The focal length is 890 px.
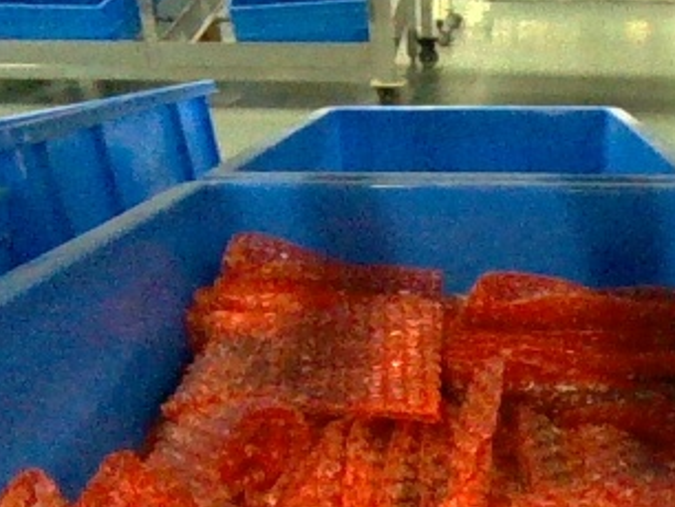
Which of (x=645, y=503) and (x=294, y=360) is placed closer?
(x=645, y=503)

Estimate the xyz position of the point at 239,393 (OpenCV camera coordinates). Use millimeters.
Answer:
(-49, 71, 454)

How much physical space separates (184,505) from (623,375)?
0.258 m

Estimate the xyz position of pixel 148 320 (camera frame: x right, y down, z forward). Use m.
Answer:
(-0.099, 0.038, 0.498)

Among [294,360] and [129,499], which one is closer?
[129,499]

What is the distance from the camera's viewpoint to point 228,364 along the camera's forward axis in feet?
1.606

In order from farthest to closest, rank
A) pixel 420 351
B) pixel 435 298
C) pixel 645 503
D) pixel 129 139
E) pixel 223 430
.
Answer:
pixel 129 139 → pixel 435 298 → pixel 420 351 → pixel 223 430 → pixel 645 503

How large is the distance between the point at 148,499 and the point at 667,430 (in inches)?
11.06

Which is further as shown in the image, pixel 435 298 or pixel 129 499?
pixel 435 298

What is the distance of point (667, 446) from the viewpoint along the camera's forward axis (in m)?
0.458

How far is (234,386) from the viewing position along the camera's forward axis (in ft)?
1.516

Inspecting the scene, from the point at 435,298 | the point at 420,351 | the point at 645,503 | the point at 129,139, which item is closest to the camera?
the point at 645,503

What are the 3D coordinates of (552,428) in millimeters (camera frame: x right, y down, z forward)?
(108, 89, 435)

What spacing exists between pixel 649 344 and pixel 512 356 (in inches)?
3.49

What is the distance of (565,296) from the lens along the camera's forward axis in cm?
49.5

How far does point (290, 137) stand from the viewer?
86.6cm

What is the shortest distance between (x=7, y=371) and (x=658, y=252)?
40.6 cm

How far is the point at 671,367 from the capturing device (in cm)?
47.4

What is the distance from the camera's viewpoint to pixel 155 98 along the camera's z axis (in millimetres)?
947

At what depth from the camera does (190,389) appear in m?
0.469

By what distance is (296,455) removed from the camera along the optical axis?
38.7 centimetres

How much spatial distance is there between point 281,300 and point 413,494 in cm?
19.9

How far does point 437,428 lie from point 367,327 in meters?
0.093
